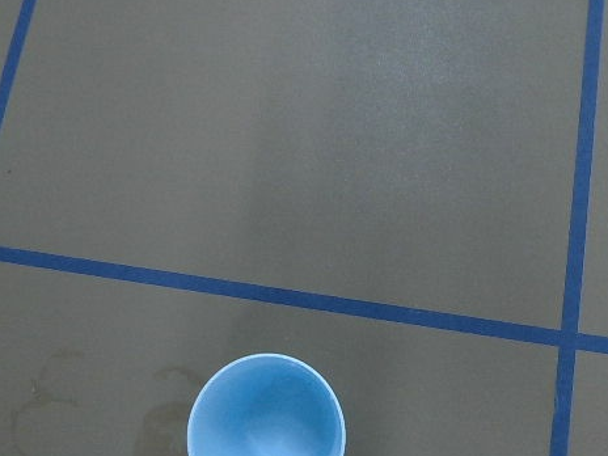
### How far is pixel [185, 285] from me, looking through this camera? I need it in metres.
Looks like 0.394 metres.

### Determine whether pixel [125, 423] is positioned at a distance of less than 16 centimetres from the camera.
No

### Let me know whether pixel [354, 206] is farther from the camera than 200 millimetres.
Yes

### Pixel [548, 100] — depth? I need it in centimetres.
Looks like 39.5 centimetres.

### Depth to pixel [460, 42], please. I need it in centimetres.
40.8 centimetres or so.

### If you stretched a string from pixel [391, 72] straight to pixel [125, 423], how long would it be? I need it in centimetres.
Somewhere around 28.6 centimetres.

